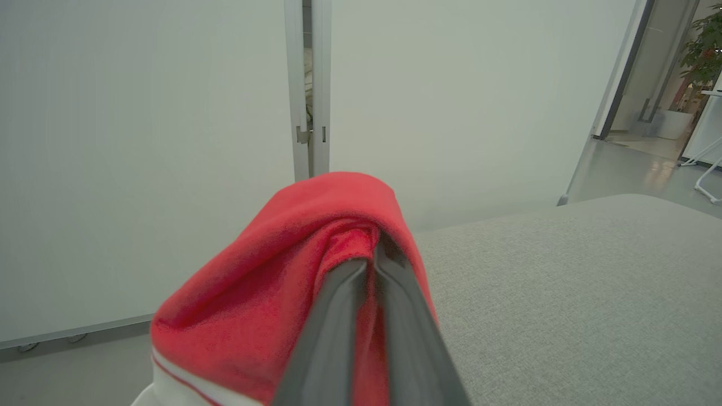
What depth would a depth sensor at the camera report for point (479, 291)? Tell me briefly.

The estimated depth of point (479, 291) from the camera is 36.4 centimetres.

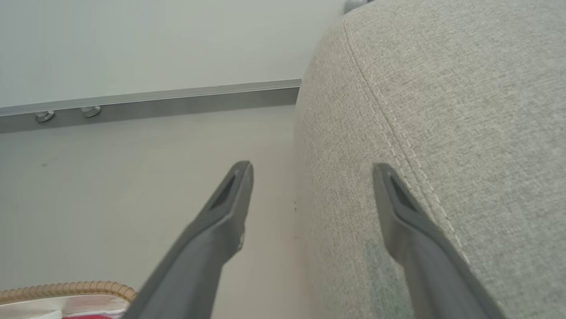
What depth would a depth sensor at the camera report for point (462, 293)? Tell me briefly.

The estimated depth of point (462, 293) from the camera is 6.0 centimetres.

